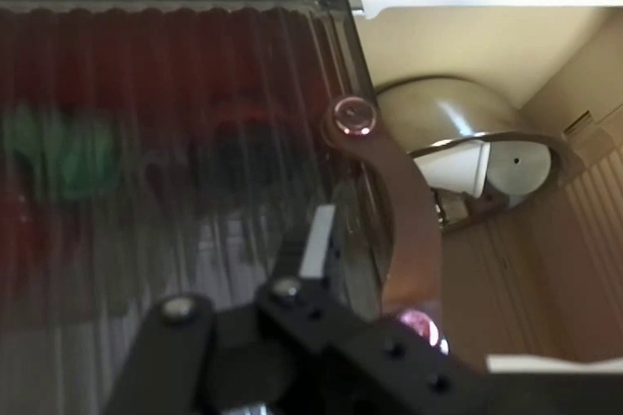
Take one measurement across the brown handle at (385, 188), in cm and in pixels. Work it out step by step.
Actual span ≈ 8.4 cm
Opposite edges: (355, 97), (427, 313)
Span in pixels = √((427 − 355)² + (313 − 97)²) = 228 px
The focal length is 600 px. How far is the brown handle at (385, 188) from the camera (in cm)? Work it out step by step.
Distance = focal length × actual span / span in pixels = 600 × 8.4 / 228 = 22.1 cm
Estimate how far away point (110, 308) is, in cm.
17.7
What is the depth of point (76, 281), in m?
0.177
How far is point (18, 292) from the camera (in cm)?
17.0
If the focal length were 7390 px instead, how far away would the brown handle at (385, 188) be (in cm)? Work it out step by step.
Distance = focal length × actual span / span in pixels = 7390 × 8.4 / 228 = 272.3 cm
